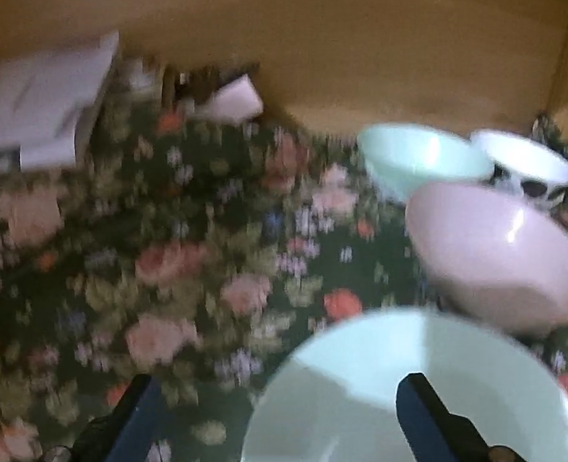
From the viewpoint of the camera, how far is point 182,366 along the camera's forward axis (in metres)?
0.217

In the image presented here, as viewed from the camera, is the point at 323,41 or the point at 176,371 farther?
the point at 323,41

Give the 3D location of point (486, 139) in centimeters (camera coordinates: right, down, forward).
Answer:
(26.0, -12.5, 43.3)

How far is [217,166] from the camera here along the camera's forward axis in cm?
31.1

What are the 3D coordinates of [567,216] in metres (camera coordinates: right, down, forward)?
(0.342, -0.030, 0.368)

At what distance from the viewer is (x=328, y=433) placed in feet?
0.573

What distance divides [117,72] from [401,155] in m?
0.307

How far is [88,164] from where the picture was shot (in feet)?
0.823

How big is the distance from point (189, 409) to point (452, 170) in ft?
1.172

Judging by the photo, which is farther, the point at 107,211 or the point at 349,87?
the point at 349,87

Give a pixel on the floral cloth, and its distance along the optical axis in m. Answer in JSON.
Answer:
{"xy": [132, 265], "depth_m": 0.280}

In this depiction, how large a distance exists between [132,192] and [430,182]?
24.1cm

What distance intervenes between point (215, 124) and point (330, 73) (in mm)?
167

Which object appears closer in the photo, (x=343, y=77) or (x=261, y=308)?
(x=261, y=308)

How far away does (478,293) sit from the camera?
0.873ft

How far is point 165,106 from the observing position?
0.274 metres

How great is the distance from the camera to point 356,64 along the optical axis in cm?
38.9

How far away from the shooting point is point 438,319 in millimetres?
209
